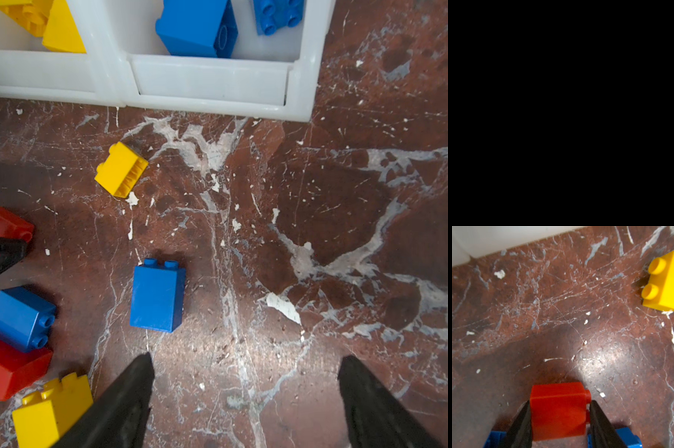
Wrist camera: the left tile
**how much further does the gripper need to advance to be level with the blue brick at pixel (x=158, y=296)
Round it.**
7 cm.

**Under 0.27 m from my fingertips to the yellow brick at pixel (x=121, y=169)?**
Yes.

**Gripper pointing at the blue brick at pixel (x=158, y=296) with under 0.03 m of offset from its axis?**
No.

